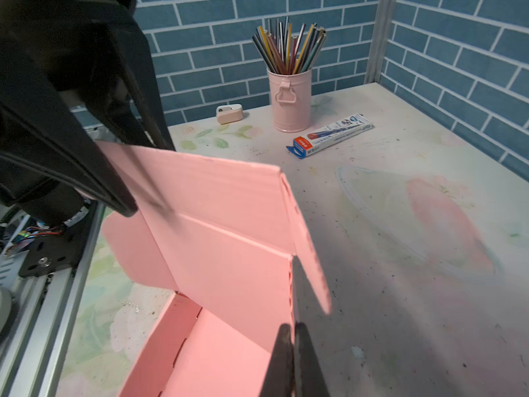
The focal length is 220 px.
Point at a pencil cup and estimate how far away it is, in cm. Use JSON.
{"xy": [290, 88], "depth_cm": 44.9}
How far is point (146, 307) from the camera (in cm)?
28.0
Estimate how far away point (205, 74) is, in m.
0.577
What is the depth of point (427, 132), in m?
0.503
